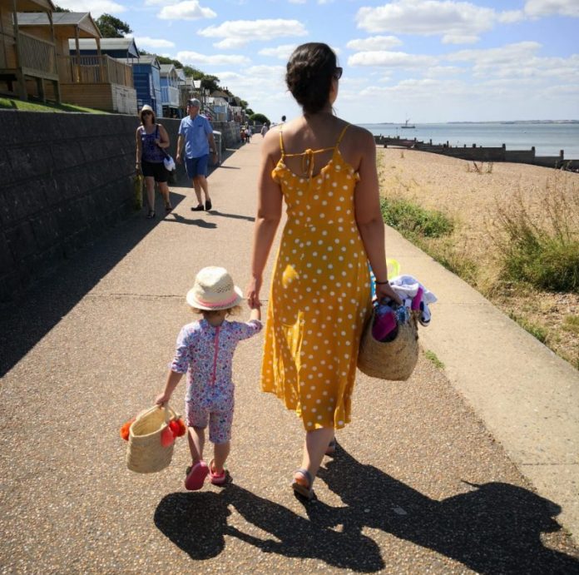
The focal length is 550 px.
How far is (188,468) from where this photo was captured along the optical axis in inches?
116

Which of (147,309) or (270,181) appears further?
(147,309)

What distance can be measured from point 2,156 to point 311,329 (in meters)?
4.05

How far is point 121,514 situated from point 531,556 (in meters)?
1.86

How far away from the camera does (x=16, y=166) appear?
533 cm

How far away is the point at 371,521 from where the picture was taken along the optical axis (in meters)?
2.61

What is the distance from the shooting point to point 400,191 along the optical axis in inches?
687

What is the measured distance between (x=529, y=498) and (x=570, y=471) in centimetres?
35

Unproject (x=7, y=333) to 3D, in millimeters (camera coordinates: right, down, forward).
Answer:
(-2276, 370, 4406)

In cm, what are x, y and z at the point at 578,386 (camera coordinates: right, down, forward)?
(201, 69, 379)

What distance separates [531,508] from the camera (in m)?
2.66

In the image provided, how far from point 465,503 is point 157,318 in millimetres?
3176

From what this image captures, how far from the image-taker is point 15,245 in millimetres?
5137

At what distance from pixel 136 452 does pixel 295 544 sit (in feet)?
2.76

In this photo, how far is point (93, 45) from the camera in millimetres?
38312

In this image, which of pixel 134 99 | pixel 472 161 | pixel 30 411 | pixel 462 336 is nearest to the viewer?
pixel 30 411

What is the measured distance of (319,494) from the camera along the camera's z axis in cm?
279

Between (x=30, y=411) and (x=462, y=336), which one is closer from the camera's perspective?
(x=30, y=411)

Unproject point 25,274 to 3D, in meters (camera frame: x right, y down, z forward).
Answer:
(-2.59, -0.13, 5.34)

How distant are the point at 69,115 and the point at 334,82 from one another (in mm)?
5693

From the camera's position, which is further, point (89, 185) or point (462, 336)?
point (89, 185)

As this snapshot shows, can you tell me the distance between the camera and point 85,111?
64.8 ft

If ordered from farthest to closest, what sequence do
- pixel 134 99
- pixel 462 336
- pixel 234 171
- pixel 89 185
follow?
pixel 134 99 > pixel 234 171 > pixel 89 185 > pixel 462 336
